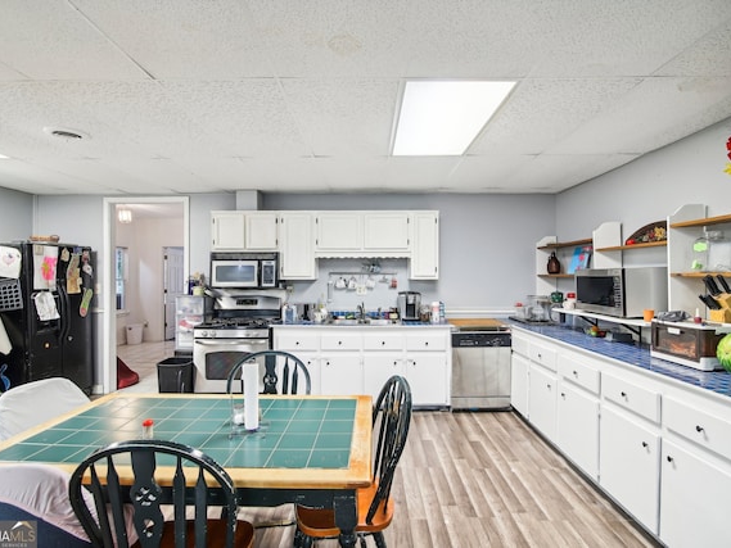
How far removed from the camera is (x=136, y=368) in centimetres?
575

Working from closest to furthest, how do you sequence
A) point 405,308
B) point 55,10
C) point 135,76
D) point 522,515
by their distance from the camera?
point 55,10, point 135,76, point 522,515, point 405,308

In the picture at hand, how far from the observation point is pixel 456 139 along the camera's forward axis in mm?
2780

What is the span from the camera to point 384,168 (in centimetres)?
349

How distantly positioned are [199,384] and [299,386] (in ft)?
4.23

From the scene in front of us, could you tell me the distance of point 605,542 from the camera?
2.04m

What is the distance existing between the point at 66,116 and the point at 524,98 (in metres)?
2.67

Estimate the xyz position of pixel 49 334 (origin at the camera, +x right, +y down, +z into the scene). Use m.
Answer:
(-3.17, 0.60, 3.86)

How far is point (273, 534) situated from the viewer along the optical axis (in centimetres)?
215

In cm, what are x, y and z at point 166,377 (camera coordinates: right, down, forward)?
(-208, 108, 402)

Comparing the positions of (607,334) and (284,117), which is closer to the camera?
(284,117)

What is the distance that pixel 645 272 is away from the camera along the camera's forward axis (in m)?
2.72

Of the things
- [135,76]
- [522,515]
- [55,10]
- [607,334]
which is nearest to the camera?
[55,10]

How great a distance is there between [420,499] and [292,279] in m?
2.68

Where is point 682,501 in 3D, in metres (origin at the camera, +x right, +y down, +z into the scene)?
(1.48, 1.06, 1.80)

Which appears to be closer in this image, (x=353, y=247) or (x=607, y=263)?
(x=607, y=263)

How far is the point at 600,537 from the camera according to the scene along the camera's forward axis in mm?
2082

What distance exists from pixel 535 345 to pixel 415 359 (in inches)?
45.5

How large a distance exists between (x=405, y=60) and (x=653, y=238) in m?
2.51

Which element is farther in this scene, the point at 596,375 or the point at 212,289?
the point at 212,289

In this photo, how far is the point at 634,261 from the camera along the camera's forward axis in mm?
3307

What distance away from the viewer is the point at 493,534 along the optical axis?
2.09 metres

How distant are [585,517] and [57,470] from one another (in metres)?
2.59
